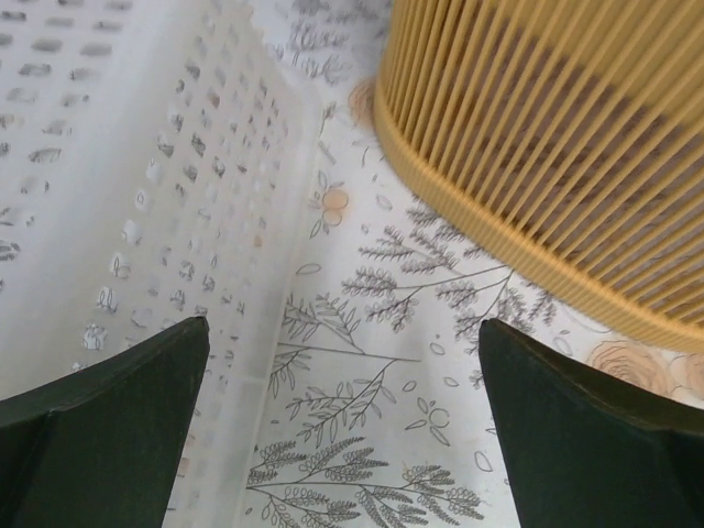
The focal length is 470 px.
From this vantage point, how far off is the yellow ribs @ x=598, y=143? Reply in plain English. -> Estimated at 15.2cm.
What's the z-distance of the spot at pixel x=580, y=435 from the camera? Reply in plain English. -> Roughly 8.5cm.
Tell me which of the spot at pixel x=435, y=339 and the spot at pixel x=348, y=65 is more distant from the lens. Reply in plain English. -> Farther: the spot at pixel x=348, y=65
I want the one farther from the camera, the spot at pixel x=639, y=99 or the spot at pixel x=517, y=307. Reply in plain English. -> The spot at pixel x=517, y=307 lies farther out.
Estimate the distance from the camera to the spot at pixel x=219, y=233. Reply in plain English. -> 18.3cm.
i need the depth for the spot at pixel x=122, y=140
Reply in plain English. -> It's about 12.9cm away.
